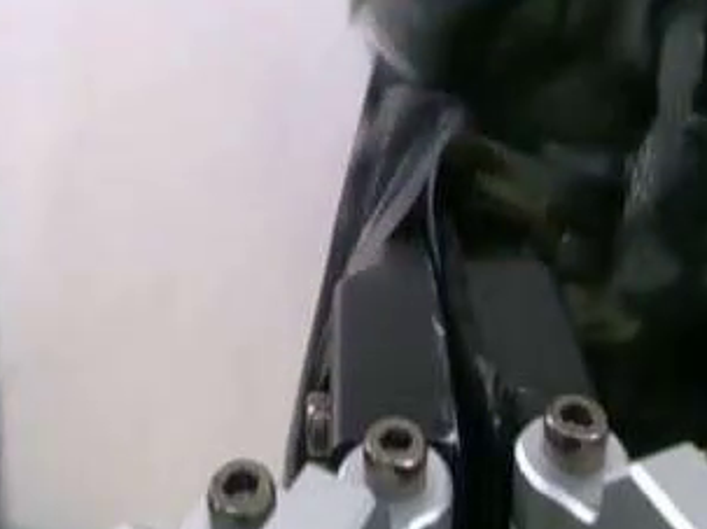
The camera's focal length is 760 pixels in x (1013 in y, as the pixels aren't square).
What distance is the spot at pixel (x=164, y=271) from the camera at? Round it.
approximately 25 inches
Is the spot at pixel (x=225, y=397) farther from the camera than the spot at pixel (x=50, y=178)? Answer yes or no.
no
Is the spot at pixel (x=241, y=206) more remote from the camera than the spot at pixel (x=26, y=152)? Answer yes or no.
no
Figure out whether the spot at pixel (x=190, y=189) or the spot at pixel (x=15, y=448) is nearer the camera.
the spot at pixel (x=190, y=189)
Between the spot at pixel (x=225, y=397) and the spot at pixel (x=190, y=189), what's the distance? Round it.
approximately 5 inches
